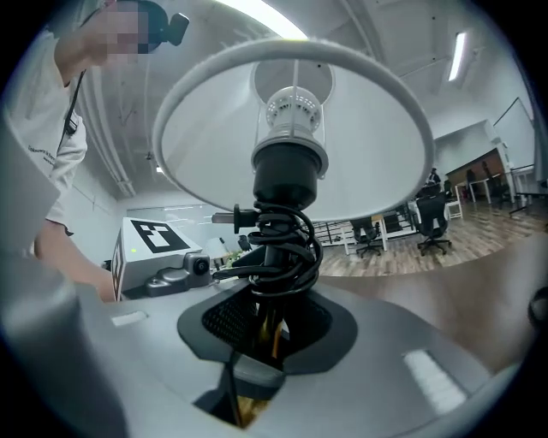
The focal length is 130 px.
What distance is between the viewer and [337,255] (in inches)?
111.35

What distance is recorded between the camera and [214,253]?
3.367ft

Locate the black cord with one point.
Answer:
[278,243]

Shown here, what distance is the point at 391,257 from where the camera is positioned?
1.631 meters

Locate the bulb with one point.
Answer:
(293, 115)

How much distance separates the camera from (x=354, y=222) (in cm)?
234.7

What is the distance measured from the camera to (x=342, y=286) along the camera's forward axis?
1.580 ft

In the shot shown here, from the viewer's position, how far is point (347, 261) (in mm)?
2298

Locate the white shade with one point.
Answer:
(368, 145)

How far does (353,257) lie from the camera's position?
234.1cm

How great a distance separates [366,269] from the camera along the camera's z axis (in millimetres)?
1692
